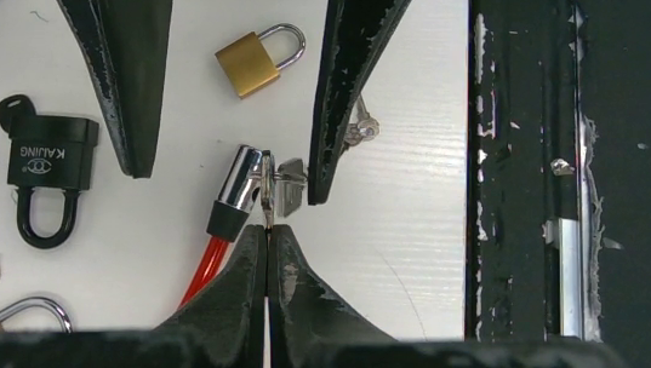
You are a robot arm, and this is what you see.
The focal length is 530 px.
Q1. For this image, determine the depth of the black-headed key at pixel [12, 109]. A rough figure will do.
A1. 350 millimetres.

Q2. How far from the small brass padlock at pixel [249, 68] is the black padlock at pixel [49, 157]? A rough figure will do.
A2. 144 millimetres.

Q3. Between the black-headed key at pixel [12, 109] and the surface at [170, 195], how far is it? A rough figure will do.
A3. 132 millimetres.

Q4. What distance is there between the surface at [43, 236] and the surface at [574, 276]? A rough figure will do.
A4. 342 millimetres.

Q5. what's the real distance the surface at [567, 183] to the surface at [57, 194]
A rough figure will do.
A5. 334 millimetres.

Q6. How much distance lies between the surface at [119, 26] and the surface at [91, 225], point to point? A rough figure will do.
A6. 267 millimetres.

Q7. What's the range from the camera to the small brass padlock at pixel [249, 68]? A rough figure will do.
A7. 345 millimetres.

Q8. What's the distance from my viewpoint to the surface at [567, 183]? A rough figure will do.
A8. 338 millimetres.

